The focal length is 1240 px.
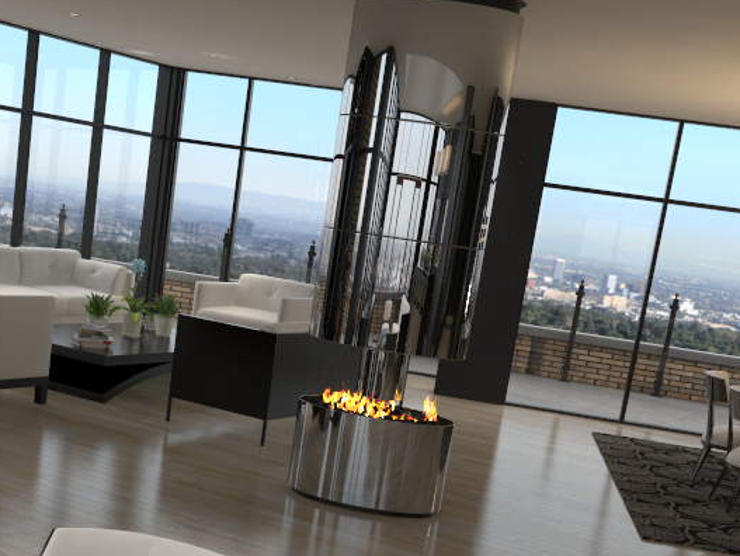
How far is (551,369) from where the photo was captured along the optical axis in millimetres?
11715

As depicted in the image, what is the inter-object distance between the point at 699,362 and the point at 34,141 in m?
6.41

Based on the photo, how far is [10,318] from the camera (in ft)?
26.3

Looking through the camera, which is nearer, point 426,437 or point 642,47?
point 426,437

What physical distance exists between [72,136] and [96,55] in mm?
809

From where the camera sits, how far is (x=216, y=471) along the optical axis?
282 inches

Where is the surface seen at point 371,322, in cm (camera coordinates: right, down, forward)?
(1, 24, 664)

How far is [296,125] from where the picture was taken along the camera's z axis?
515 inches

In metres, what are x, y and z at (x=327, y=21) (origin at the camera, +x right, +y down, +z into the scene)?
(-0.28, -1.62, 8.36)

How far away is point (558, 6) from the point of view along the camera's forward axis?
6691mm

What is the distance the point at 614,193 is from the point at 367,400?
5408 millimetres

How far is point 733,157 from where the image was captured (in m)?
11.5

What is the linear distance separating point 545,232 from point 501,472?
12.3ft

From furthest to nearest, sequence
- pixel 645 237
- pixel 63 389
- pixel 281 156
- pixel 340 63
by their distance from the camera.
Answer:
pixel 281 156, pixel 645 237, pixel 340 63, pixel 63 389

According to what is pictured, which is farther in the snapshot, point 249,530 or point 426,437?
point 426,437

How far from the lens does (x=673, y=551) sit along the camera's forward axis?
271 inches

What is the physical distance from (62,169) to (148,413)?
404 centimetres

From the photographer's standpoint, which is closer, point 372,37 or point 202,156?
point 372,37

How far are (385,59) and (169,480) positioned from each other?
2508mm

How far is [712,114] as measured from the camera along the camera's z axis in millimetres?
10747

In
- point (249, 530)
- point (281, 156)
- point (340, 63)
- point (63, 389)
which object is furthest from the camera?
point (281, 156)

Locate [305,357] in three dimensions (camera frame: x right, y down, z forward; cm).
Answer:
(-44, 53, 840)

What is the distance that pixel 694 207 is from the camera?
1152 centimetres
